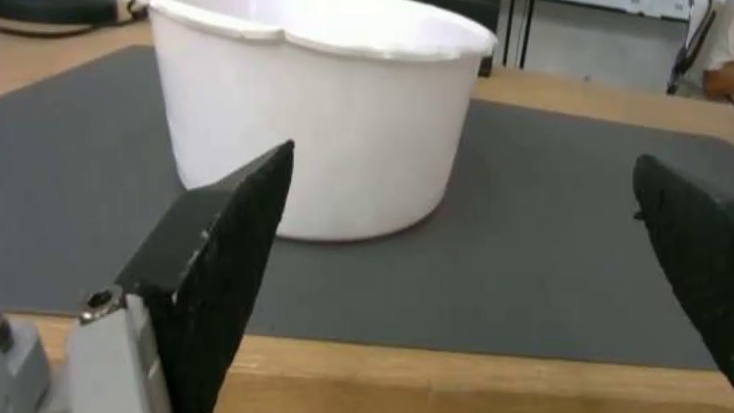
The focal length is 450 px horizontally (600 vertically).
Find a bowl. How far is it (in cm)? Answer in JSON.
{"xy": [309, 103], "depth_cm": 22.7}
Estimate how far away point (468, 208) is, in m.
0.335
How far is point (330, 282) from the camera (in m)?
0.241
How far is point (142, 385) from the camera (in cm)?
6.5
